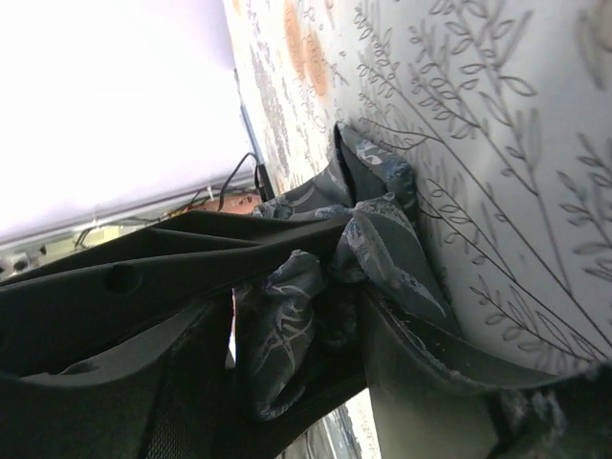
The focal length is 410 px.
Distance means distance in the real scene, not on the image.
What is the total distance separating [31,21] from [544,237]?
0.703 m

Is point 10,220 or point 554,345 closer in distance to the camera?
point 554,345

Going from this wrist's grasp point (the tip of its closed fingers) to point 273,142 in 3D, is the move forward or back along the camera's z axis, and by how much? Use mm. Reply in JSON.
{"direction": "forward", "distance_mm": 287}

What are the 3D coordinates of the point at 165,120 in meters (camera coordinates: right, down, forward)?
(-0.261, -0.204, 0.766)

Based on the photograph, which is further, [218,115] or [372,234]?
[218,115]

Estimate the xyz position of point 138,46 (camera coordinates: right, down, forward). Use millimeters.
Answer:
(-260, -283, 634)

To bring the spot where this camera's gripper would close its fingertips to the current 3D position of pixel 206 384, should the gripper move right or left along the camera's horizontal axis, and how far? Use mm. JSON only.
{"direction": "left", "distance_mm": 20}

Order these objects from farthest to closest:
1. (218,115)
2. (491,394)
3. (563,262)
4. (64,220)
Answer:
(64,220), (218,115), (563,262), (491,394)

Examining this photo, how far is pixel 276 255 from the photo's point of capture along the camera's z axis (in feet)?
0.432

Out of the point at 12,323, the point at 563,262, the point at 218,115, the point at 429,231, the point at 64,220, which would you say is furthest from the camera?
the point at 64,220

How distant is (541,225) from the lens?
0.073m

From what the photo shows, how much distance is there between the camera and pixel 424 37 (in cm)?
9.4

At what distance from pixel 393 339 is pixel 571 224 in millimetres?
41

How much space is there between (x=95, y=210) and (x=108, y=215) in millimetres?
33

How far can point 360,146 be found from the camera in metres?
0.145

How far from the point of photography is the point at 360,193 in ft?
0.487

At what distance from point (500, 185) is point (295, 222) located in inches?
3.15

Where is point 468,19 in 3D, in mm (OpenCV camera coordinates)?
(30, -39, 78)

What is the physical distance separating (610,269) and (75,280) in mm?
114

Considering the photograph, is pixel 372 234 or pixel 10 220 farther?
pixel 10 220

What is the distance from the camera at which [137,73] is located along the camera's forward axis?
0.670 meters

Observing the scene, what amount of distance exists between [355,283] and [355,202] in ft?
0.114

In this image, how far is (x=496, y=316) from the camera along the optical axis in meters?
0.096

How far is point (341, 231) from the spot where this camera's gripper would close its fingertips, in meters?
0.028

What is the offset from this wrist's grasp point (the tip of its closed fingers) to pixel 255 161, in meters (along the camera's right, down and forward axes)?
(-0.088, -0.144, 0.602)

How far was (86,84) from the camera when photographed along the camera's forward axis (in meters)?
0.660

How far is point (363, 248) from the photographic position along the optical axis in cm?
11.9
